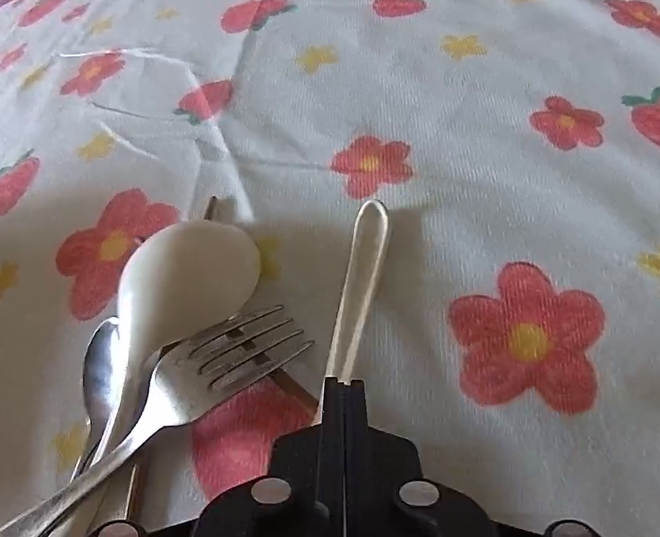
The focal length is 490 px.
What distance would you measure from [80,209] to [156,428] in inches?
5.42

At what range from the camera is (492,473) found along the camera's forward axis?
134mm

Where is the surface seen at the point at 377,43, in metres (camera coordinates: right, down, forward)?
(0.026, -0.127, 0.254)

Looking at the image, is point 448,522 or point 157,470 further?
point 157,470

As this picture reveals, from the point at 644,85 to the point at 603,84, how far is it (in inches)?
1.01

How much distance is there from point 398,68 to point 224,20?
5.76 inches

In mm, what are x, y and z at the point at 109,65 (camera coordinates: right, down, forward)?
(-162, -149, 309)

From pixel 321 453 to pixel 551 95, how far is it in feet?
0.657

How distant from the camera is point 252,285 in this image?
0.176m

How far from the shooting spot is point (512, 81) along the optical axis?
0.720 ft

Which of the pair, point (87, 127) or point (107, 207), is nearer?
point (107, 207)

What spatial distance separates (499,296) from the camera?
164mm

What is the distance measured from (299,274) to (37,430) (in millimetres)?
130

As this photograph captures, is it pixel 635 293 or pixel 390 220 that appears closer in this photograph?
pixel 635 293

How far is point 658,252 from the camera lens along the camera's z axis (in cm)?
15.8

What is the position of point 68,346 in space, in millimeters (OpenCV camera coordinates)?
(-114, 33, 189)

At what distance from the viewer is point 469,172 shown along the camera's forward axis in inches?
7.64

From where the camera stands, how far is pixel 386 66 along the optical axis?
241mm

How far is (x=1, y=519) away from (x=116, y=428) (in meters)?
0.079

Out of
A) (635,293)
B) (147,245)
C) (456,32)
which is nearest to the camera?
(635,293)

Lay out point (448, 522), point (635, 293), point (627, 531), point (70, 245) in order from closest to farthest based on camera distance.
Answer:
1. point (448, 522)
2. point (627, 531)
3. point (635, 293)
4. point (70, 245)

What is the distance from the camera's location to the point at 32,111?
305 mm

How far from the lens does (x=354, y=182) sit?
20.3cm
